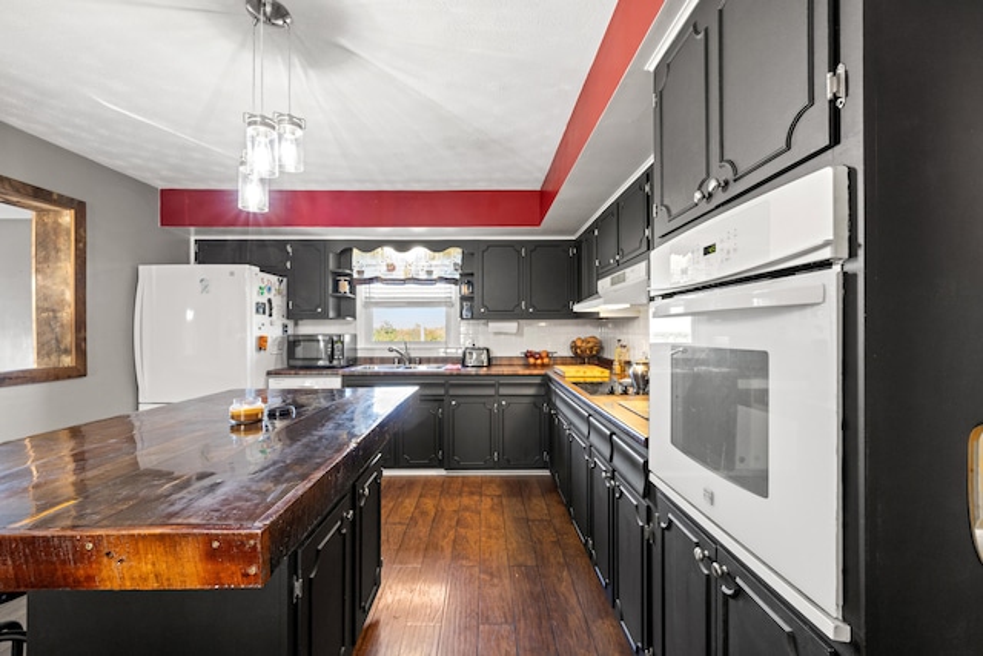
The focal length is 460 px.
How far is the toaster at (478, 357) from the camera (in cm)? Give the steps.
Endpoints: (461, 357), (491, 357)
Real span ≈ 28.6 cm
Span in pixels = 491 - 461 = 30 px
Distance = focal length * real span / span in pixels = 460 * 28.6 / 30 = 438.5 cm
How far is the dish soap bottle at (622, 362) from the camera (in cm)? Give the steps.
Endpoints: (622, 340), (618, 379)
Real span ≈ 32.3 cm
Span in pixels = sqrt((622 - 618)^2 + (379 - 340)^2) = 39 px
Distance = focal length * real span / span in pixels = 460 * 32.3 / 39 = 381.0 cm
